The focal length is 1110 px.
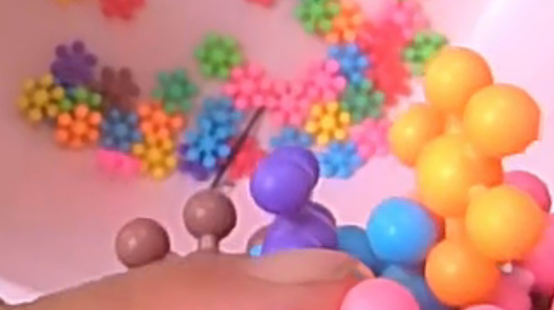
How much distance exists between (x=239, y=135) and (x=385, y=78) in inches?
3.63

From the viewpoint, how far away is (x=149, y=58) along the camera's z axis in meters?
0.64

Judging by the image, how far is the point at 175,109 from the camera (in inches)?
25.44

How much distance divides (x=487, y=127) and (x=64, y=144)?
21.26 inches

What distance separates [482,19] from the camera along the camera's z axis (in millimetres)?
658

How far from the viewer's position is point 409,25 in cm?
65.4

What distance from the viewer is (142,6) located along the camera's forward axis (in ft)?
2.07

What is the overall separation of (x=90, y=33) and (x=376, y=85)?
6.68 inches

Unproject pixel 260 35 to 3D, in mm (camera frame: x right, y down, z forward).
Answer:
(-10, -70, 647)

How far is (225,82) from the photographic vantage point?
0.65 m

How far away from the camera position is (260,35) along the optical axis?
2.123 feet

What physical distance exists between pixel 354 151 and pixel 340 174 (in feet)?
0.05

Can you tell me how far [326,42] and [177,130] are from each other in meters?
0.10

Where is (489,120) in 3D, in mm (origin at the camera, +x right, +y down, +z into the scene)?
(21, -3, 110)

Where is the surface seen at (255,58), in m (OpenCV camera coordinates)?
(-0.013, -0.057, 0.649)

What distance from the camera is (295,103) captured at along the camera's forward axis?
653mm

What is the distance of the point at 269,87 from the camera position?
651 mm
